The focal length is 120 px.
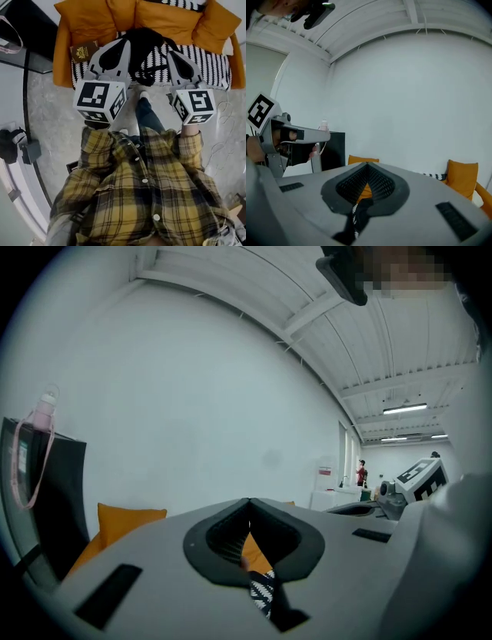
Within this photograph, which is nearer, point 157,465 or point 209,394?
point 157,465

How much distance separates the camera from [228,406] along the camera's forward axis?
83.4cm

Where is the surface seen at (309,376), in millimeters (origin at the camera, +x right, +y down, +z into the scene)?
(1056, -1131, 1679)

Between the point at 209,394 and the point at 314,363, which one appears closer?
the point at 209,394

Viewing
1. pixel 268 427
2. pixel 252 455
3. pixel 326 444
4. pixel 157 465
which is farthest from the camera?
pixel 326 444

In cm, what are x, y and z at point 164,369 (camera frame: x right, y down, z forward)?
(-54.0, -47.9, 58.7)

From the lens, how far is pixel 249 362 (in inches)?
38.54

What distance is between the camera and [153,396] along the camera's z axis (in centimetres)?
55.7

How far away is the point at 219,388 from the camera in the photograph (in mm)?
804

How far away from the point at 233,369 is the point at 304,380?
1.223 metres

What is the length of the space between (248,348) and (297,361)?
3.178 ft

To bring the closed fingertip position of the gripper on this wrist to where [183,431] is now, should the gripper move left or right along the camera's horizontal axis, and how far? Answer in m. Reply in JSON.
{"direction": "left", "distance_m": 0.392}

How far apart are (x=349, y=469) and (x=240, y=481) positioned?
463.0cm

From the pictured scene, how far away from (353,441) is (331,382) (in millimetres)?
3418

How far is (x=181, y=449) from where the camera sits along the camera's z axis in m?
0.641

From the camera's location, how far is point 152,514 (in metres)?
0.448

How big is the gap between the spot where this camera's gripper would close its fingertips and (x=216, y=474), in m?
0.692

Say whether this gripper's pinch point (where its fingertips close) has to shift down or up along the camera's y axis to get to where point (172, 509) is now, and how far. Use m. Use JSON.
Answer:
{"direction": "down", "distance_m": 0.348}

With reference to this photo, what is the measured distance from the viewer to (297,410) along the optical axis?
132.6cm

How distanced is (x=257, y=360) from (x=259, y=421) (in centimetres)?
65.8

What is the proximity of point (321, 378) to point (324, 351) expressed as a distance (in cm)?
55.0

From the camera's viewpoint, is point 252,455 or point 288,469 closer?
point 252,455

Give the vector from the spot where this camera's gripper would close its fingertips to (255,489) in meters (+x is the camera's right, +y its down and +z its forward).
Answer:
(0.061, 0.328, 0.801)

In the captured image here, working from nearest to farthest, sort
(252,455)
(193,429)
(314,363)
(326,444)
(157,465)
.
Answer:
(157,465), (193,429), (252,455), (314,363), (326,444)

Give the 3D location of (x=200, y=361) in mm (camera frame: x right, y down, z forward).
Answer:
(-343, -611, 728)

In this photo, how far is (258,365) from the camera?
40.98 inches

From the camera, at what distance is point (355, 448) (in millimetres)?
3933
